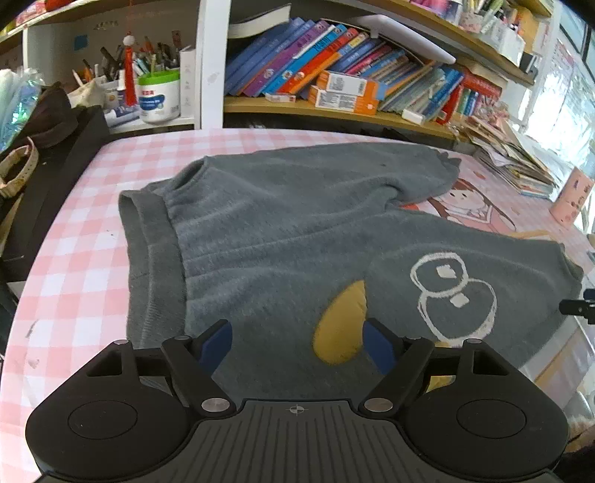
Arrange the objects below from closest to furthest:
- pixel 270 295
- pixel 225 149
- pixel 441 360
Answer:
pixel 441 360 → pixel 270 295 → pixel 225 149

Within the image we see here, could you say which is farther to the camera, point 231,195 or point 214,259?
point 231,195

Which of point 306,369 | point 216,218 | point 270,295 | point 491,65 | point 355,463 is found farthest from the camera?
point 491,65

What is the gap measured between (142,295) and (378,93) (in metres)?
0.580

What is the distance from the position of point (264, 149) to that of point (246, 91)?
19.5cm

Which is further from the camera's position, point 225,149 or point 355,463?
point 225,149

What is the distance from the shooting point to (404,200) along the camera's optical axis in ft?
1.127

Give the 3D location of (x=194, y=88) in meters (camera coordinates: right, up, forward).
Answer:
(-0.203, 0.331, 0.444)

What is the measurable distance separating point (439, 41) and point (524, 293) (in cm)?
71.0

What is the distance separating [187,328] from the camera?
17.1cm

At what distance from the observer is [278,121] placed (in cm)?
54.2

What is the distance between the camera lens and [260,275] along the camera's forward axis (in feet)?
0.698

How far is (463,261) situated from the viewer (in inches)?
10.99

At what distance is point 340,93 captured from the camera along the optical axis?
0.492m

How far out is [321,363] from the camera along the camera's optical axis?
0.569ft

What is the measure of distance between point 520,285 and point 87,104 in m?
0.777

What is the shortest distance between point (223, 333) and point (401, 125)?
627 mm

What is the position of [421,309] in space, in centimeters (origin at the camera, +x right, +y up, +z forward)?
(10.8, -4.5, 22.4)

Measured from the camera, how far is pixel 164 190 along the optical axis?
0.817 feet

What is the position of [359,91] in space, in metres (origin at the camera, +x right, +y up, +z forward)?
(0.128, 0.346, 0.498)

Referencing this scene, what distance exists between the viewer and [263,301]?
201mm

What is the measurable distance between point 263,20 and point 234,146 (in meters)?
0.253

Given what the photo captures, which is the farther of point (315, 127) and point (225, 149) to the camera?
point (315, 127)
